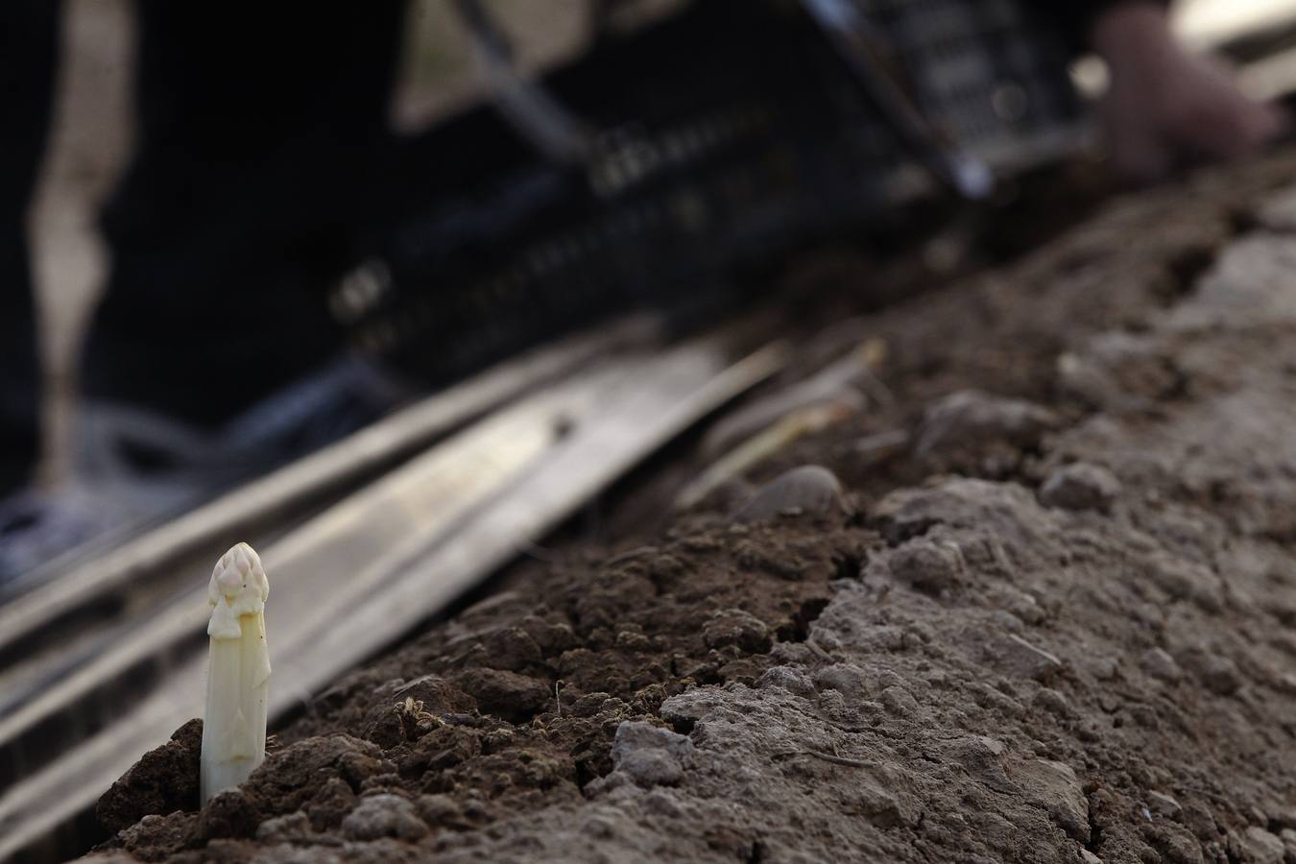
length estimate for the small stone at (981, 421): 69 millimetres
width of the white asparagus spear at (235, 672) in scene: 21 millimetres
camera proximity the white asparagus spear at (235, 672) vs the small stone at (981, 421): the white asparagus spear
